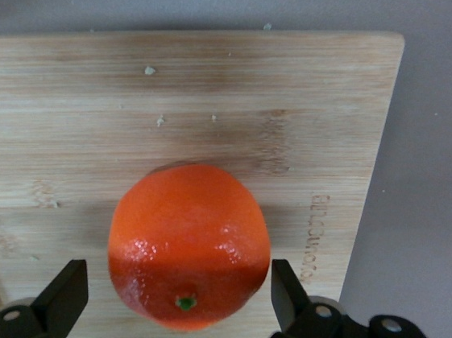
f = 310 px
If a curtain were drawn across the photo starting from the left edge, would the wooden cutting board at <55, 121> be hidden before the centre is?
yes
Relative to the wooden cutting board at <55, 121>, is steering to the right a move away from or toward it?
away from
